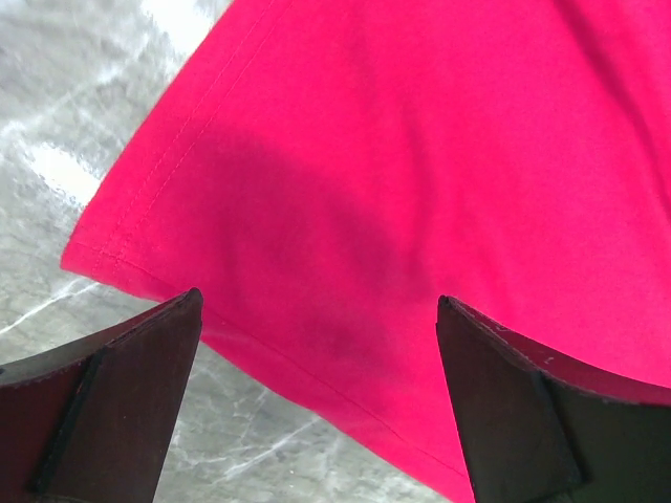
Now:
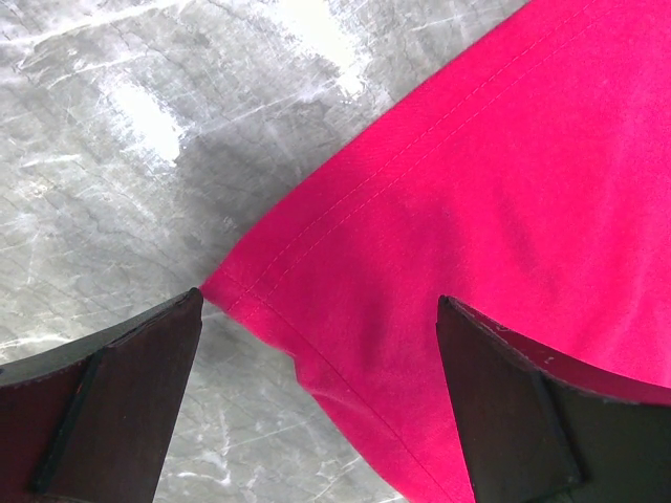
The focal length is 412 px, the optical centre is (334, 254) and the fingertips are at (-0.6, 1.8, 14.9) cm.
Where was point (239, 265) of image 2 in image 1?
[89, 231]
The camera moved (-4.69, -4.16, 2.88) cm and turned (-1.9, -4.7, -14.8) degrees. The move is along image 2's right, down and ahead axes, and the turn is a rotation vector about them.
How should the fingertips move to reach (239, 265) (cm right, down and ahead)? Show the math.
Same point in image 1: (89, 231)
Lens distortion: small
Corrected for the turn = (89, 231) rotated by (1.9, 4.7, 14.8) degrees = (146, 163)
Shift in y = 163 - 265 = -102 px
Pixels from centre = 163 - 254 = -91 px
Depth = (focal length · move down - pixels from centre · move ahead) / shift = (412 · (-4.16) - (-91) · 2.88) / (-102) = (-1713.92 - (-262.08)) / (-102) = -1451.84 / (-102) = 14.2 cm
Right of the camera = (x - centre x) · depth / focal length = (239 - 334) · 14.2 / 412 = -3.3 cm
Down from the camera = (y - centre y) · depth / focal length = (265 - 254) · 14.2 / 412 = 0.4 cm
From the fingertips = (right, down, depth) - fingertips = (-3.3, 0.4, 14.2) - (-0.6, 1.8, 14.9) = (-2.7, -1.4, -0.7) cm
Would closing now pinch that exact spot? maybe
